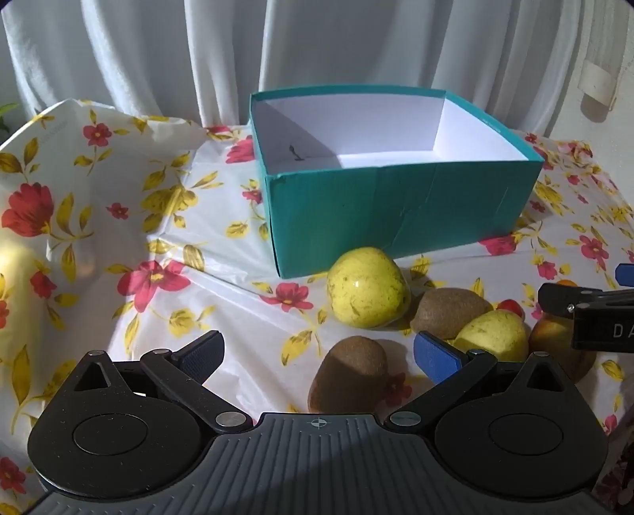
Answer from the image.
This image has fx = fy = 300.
In real life, the one that is shorter in length out of the teal box at column 396, row 206 and the yellow-green pear at column 367, row 287 is the yellow-green pear.
To get the yellow-green pear at column 367, row 287 to the position of the teal box at column 396, row 206, move it in camera terms 3.0 cm to the right, 6.1 cm up and 3.2 cm forward.
The way the kiwi at column 452, row 311 must go, vertically in the frame, to land at the teal box at column 396, row 206 is up.
